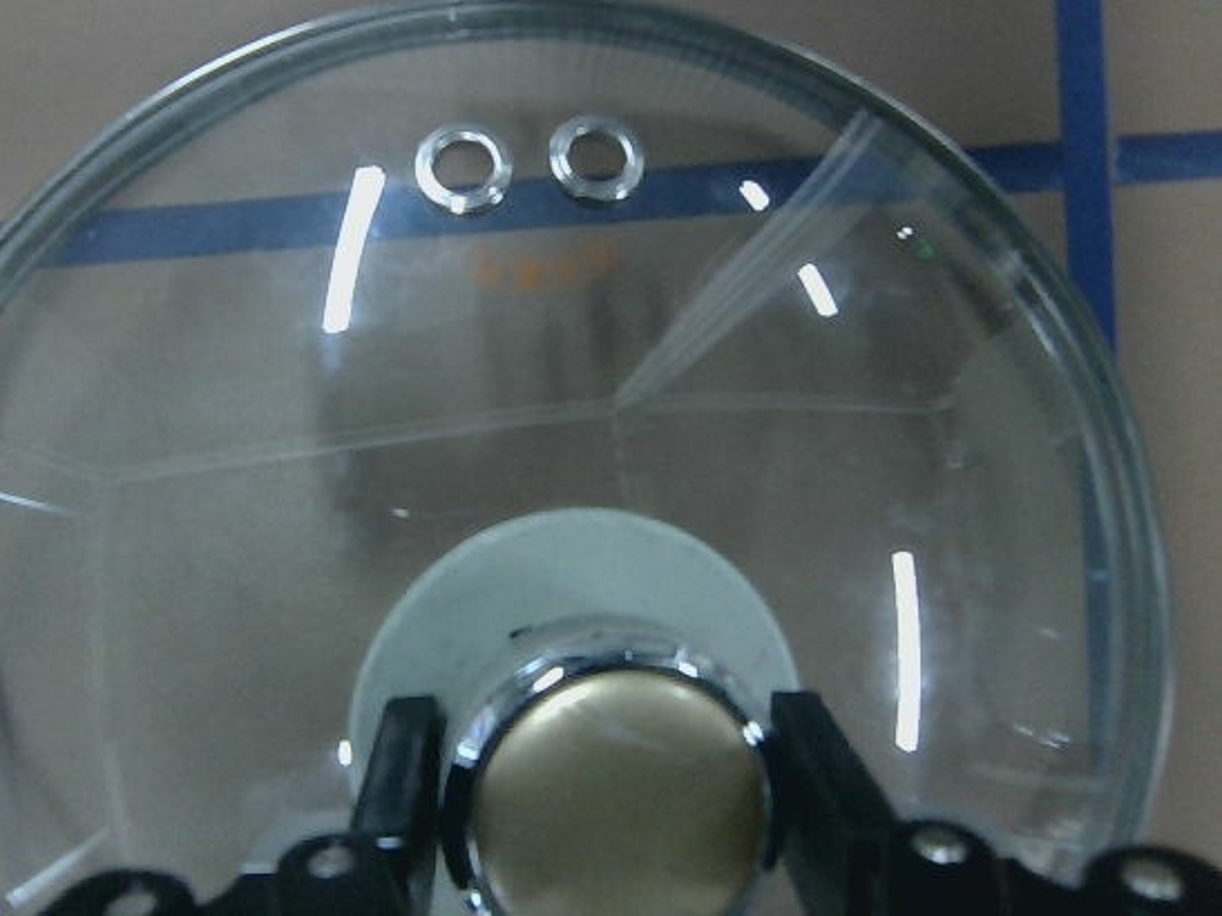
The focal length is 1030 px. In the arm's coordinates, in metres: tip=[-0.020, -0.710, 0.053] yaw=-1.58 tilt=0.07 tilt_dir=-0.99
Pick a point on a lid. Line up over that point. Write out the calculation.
Lid: at (575, 302)
Going straight down, the gripper lands at: (600, 754)
Error right in the picture ≈ 0.002 m
Error up in the picture ≈ 0.070 m
Picture right, in the arm's axes = (cos(yaw), sin(yaw)) = (cos(-1.58), sin(-1.58)) = (-0.009, -1.000)
Picture up, in the arm's axes = (-sin(yaw), cos(yaw)) = (1.000, -0.009)
Move = error right × picture right + error up × picture up = 0.002 × (-0.009, -1.000) + 0.070 × (1.000, -0.009) = (0.070, -0.003) m
Goal = tip + move = (-0.020, -0.710) + (0.070, -0.003) = (0.050, -0.713) m
Length of the move = √(0.070² + (-0.003)²) = 0.070 m
Lined up before moving (within 0.02 m)? 0.070 ≥ 0.02, so no
